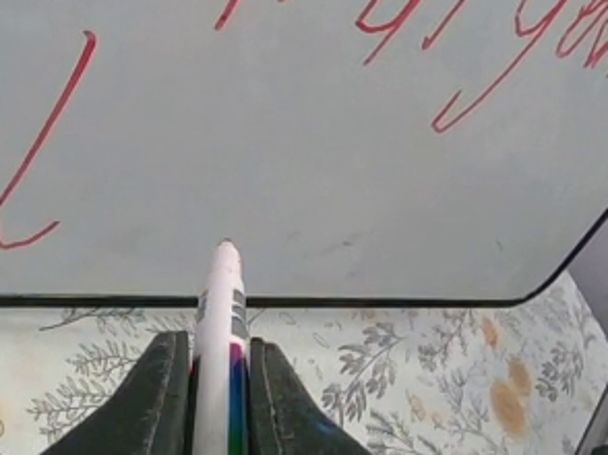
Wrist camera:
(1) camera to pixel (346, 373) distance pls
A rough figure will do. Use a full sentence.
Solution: The distance from the camera to pixel (346, 373) is 17 in.
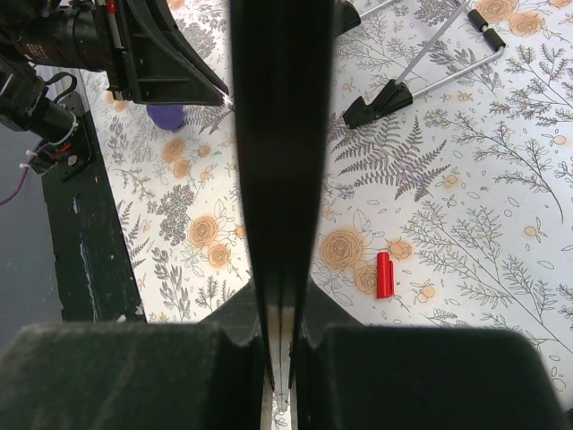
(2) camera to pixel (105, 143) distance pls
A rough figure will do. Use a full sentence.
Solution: The distance from the camera to pixel (105, 143) is 22 in.
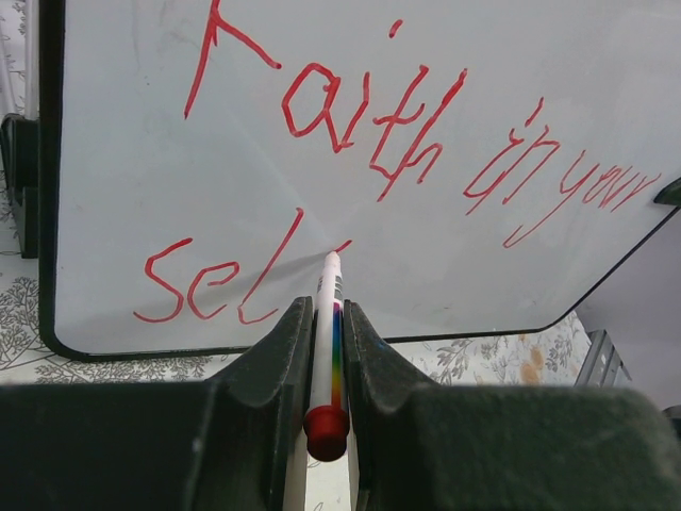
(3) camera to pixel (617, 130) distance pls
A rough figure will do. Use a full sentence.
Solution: The distance from the camera to pixel (617, 130) is 9 in.
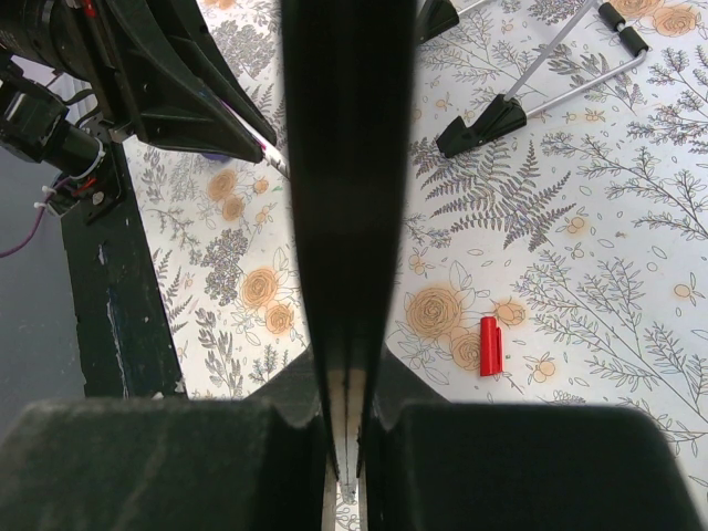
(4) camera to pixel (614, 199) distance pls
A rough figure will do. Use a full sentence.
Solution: The distance from the camera to pixel (614, 199) is 12 in.
